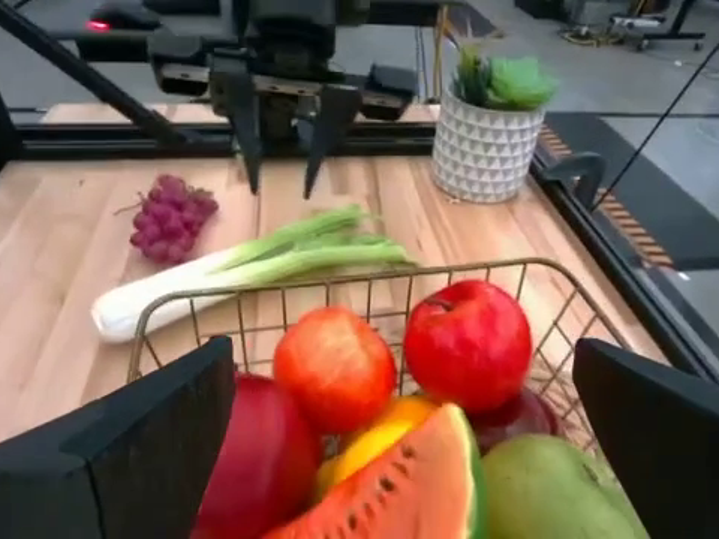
Give the along-axis distance from the fingertip plane to the green pear. (Unit: mm) Return JSON.
Answer: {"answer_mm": 64}
You're looking through the wrist camera. How would you move to aim straight at the green pear (mm)? Return JSON. Use signs: + is right and down.
Answer: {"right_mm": 70, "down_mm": 104}
How far must the fingertips go to be at the watermelon slice (mm)? Return JSON.
Answer: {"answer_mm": 98}
